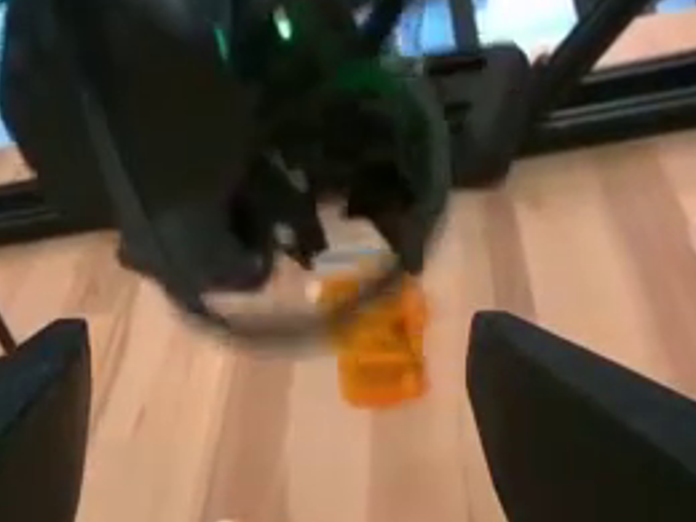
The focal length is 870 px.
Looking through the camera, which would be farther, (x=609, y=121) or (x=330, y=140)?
(x=609, y=121)

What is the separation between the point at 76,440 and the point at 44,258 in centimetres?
58.9

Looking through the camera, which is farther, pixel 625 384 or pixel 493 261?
pixel 493 261

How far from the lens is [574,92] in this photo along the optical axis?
63.8cm

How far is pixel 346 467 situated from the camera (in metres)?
0.431

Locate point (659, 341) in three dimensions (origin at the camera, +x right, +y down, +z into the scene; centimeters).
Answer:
(15.0, 3.8, 46.1)

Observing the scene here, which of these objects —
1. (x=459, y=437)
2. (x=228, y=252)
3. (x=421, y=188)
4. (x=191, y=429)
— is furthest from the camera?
(x=191, y=429)

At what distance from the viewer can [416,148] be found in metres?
0.300

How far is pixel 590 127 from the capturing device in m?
0.613

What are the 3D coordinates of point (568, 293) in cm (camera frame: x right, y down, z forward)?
(11.7, 1.7, 50.2)

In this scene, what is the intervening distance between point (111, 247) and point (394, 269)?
0.331 m

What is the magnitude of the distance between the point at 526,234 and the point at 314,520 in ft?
0.762

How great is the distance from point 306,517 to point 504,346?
1.083ft

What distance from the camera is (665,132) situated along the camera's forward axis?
61.2cm

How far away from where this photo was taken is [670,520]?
0.074 meters

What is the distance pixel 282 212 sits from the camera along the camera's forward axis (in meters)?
0.288

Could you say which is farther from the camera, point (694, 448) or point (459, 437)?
point (459, 437)

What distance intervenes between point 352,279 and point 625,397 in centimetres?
30.0

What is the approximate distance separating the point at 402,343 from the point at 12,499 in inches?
12.70

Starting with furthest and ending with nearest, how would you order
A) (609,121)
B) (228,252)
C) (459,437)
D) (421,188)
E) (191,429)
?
(609,121), (191,429), (459,437), (421,188), (228,252)

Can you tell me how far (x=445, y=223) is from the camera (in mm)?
576

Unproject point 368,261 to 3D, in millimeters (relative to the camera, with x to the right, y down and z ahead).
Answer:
(7, 0, 376)

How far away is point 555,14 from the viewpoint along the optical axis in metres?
2.592
